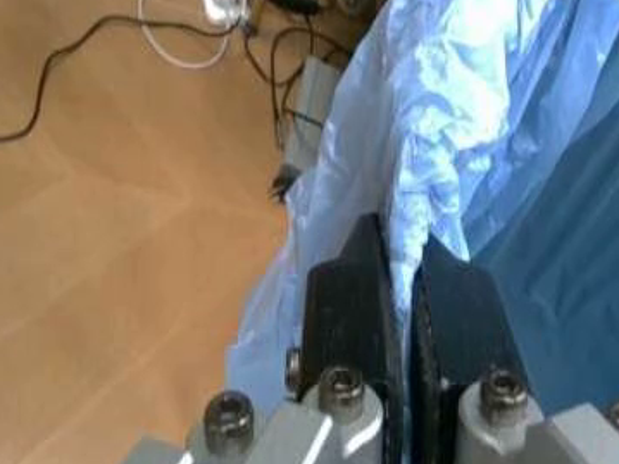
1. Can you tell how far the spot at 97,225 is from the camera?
I'd estimate 36.3 in.
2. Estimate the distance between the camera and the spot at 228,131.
The spot at 228,131 sits about 43.0 in away.
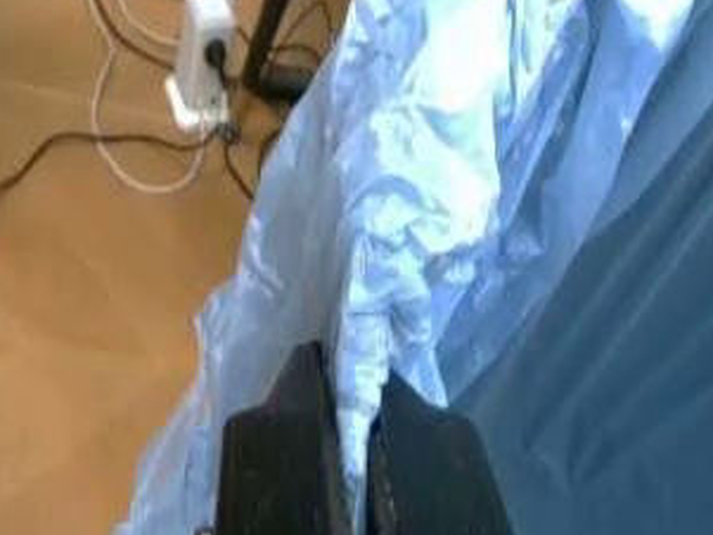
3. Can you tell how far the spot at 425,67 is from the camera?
I'd estimate 4.6 in.
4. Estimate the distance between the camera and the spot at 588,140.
The spot at 588,140 sits about 6.3 in away.
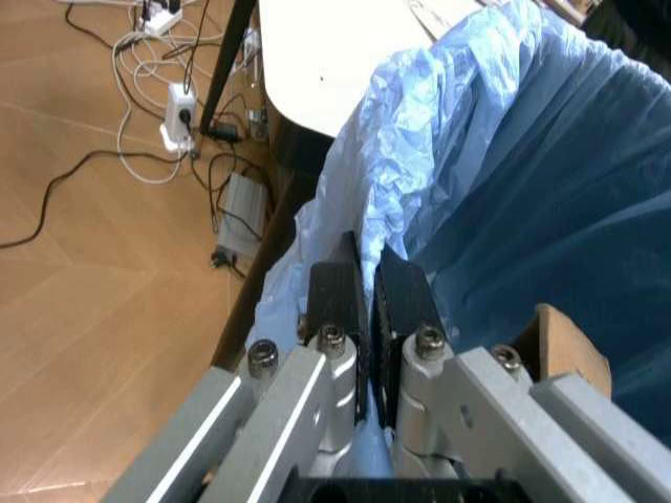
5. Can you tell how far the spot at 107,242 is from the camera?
I'd estimate 35.5 in.
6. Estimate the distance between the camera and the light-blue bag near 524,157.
The light-blue bag near 524,157 sits about 7.6 in away.
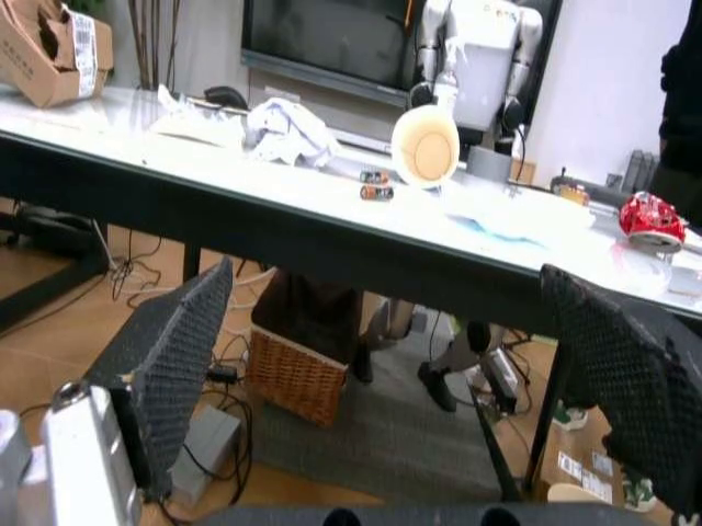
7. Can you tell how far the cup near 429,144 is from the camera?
I'd estimate 19.1 in.
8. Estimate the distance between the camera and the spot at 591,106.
The spot at 591,106 sits about 94.8 in away.
